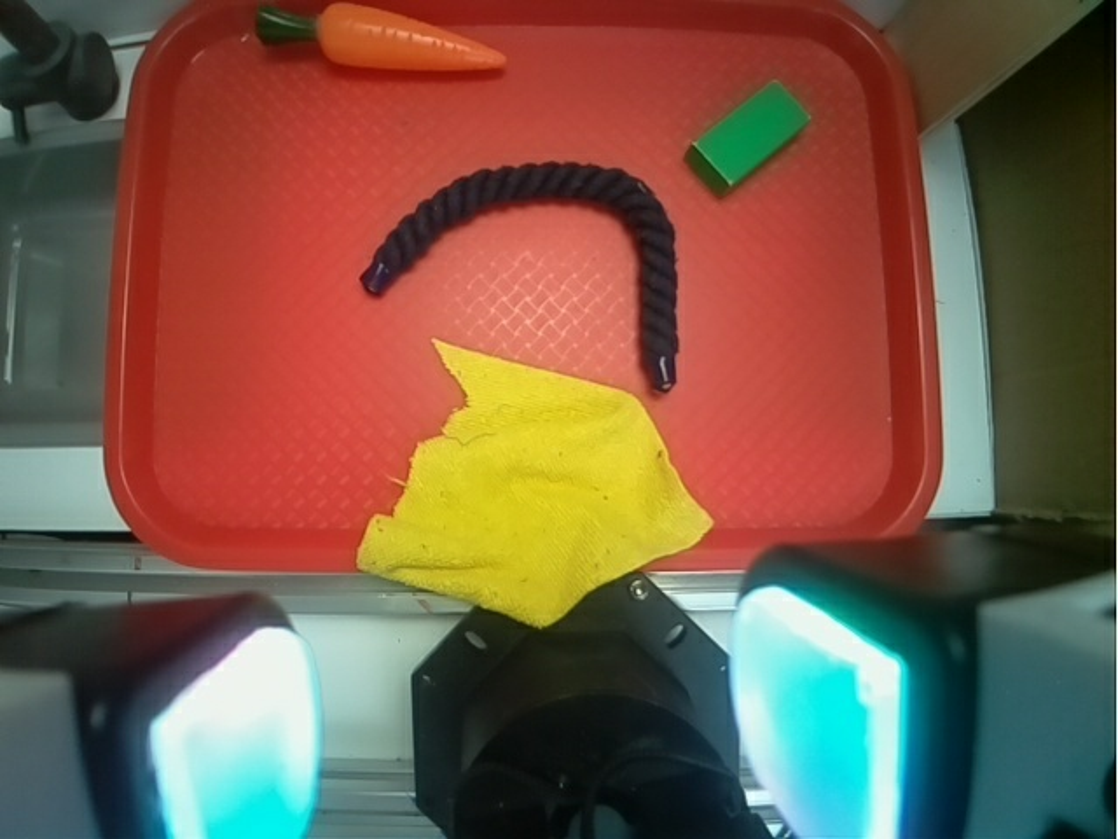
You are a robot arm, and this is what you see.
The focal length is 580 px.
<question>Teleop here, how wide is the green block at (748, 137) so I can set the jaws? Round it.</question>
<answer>3 centimeters</answer>
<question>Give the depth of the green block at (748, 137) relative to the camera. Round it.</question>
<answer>27 centimeters</answer>
